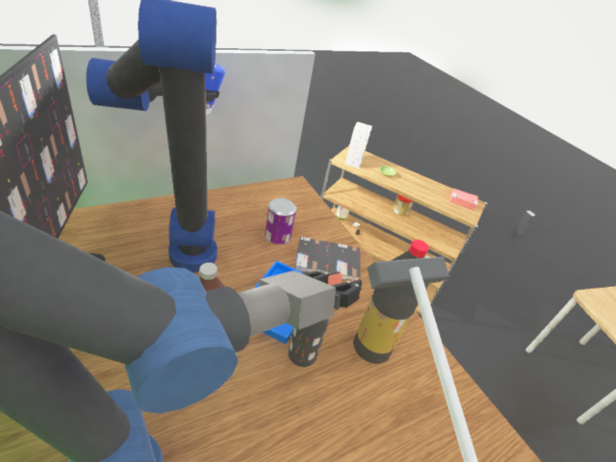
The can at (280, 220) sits 105 centimeters from the camera.
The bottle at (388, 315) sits 77 centimeters from the camera.
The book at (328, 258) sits 108 centimeters from the camera.
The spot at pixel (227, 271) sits 100 centimeters from the camera.
